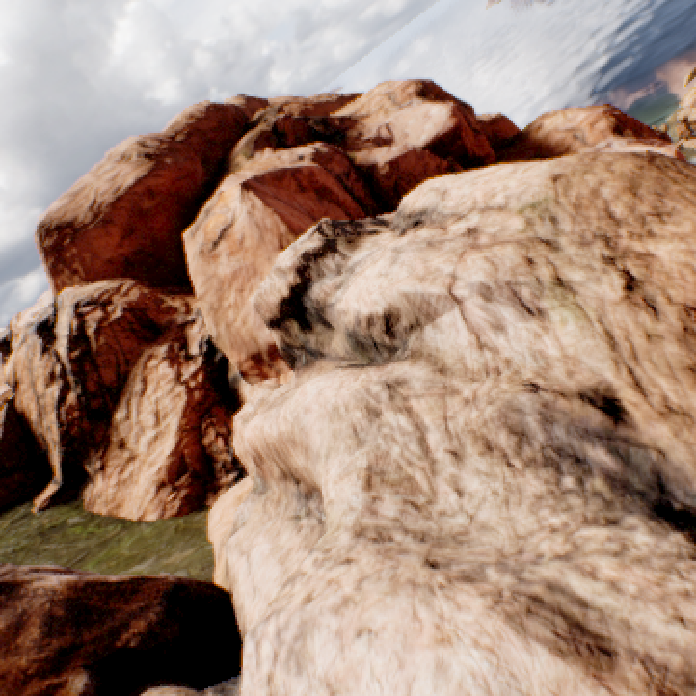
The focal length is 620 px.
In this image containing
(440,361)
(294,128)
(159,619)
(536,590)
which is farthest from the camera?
(294,128)

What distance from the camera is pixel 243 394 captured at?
34.5 m

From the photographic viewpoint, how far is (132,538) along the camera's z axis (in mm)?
31217

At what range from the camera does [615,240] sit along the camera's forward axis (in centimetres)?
297

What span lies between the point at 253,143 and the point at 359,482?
148ft

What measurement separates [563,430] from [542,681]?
1.06 meters

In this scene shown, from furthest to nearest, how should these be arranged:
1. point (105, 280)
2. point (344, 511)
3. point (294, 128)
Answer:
point (294, 128), point (105, 280), point (344, 511)

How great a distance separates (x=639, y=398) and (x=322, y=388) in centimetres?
188

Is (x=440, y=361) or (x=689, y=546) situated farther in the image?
(x=440, y=361)

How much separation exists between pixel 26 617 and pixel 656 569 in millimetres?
3879

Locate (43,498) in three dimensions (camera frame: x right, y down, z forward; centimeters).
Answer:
(-1815, 900, 3706)

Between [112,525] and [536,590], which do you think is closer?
[536,590]

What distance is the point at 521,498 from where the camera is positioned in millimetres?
2593

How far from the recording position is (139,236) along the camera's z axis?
4083 centimetres

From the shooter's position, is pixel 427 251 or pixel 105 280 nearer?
pixel 427 251

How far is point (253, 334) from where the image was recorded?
1232 inches

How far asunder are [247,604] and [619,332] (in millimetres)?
2769

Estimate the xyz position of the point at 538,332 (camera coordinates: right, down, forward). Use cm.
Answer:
(92, -7, 294)

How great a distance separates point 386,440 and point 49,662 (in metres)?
2.56

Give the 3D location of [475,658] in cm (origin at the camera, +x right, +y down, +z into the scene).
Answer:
(39, 94, 184)

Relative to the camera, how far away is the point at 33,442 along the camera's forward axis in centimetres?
4054

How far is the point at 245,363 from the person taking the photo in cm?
3261

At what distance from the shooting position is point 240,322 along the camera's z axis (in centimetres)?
3189
